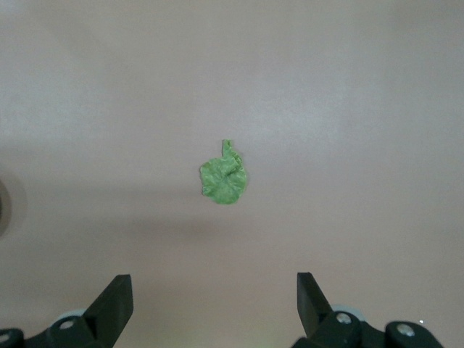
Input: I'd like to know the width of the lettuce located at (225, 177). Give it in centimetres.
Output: 10.5 centimetres
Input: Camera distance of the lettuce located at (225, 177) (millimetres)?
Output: 639 millimetres
